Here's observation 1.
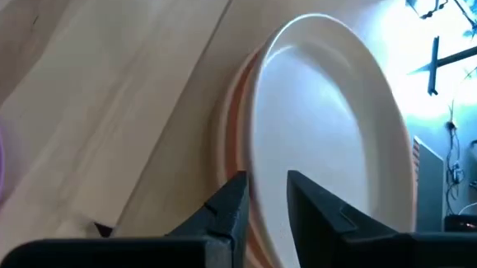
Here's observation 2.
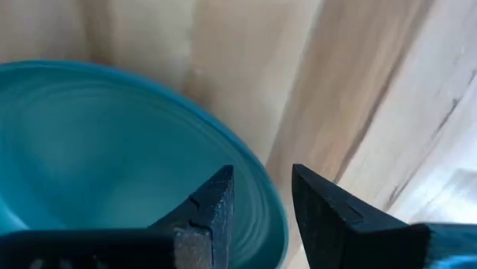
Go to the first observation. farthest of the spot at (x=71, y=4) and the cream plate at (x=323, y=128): The spot at (x=71, y=4).
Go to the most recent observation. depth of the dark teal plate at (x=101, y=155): 15.6 cm.
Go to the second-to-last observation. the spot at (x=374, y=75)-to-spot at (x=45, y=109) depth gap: 3.9 cm.
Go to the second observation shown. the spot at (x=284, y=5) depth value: 10.5 cm.
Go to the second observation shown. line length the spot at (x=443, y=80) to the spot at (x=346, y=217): 9.4 cm.
